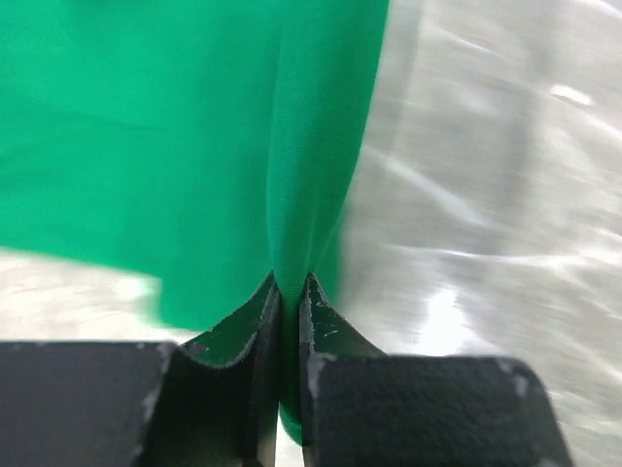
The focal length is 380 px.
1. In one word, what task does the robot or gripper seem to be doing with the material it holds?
Folding
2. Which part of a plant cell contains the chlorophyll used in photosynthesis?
Chlorophyll is found in the chloroplasts.
3. Tell me the distance from the viewpoint to pixel [407, 168].
Around 20.8 centimetres.
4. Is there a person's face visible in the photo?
No, there is no face in view.
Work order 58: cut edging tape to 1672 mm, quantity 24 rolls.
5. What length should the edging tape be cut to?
The edging tape should be cut to 1672 mm.
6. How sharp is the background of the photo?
Blurry and out of focus
7. Could you estimate how far the green cloth at [147, 127] is from the camera?
Around 22.6 centimetres.
